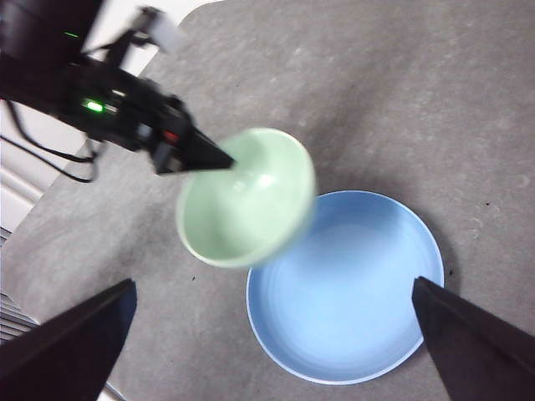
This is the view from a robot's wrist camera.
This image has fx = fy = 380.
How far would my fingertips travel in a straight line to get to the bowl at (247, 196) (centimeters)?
28.6 centimeters
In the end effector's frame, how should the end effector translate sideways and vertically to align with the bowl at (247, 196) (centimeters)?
3.0 centimeters left and 7.2 centimeters down
